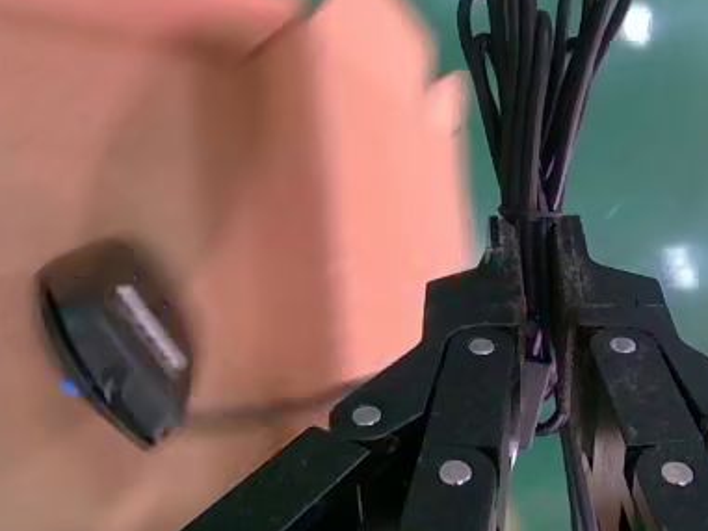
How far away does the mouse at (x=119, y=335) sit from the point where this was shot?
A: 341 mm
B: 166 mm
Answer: A
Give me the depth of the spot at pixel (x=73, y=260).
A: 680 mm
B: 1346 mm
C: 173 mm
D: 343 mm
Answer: D
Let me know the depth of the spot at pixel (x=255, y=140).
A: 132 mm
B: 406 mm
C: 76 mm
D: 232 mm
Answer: B
